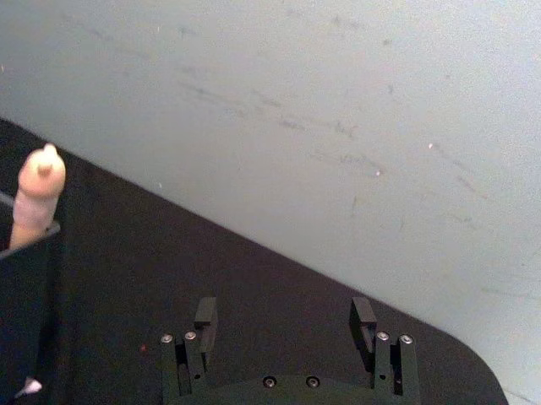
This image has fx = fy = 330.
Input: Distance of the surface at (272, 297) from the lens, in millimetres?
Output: 372 millimetres
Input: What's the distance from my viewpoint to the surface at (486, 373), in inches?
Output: 15.0 inches
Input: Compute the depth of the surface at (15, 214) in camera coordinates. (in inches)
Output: 5.9 inches
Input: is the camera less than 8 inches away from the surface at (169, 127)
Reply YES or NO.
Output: NO
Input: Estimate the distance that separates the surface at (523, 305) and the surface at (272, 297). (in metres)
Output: 0.303 metres
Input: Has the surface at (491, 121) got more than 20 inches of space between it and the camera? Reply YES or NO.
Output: NO
